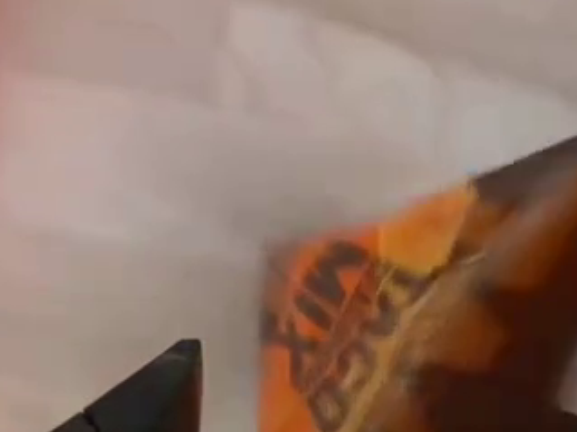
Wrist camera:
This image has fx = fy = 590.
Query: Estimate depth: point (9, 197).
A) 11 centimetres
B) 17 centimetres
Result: B
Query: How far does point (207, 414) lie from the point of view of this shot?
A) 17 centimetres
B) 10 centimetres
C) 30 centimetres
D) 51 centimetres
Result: A
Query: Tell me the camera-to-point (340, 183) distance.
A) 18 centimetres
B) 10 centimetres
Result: A
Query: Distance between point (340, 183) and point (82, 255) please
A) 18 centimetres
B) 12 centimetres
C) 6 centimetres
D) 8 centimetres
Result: D
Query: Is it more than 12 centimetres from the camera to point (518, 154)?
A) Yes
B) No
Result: A
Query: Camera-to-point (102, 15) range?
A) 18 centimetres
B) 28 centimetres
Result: A
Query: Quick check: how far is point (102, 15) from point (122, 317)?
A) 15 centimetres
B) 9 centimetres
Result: B
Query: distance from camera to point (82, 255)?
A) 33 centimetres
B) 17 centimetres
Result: B
